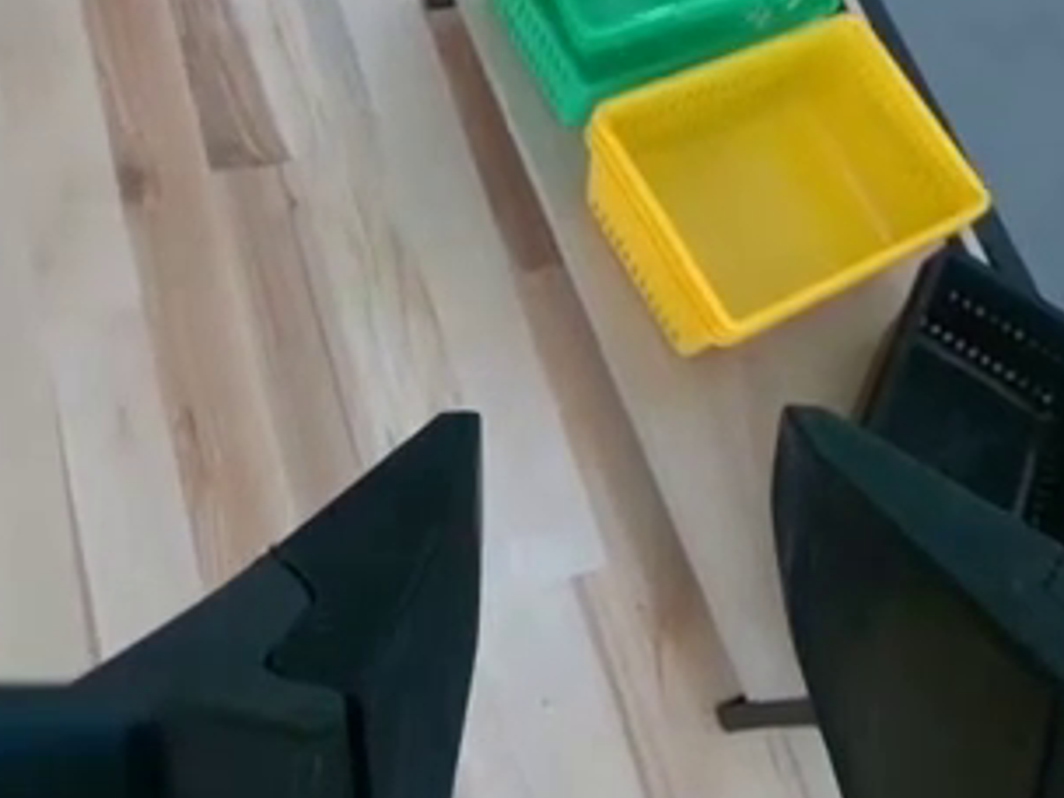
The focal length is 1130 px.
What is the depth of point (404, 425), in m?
0.524
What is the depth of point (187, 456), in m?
0.496
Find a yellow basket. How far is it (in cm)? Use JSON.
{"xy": [782, 176], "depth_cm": 56.7}
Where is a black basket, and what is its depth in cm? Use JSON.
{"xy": [1009, 397], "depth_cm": 53.4}
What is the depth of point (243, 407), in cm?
51.1
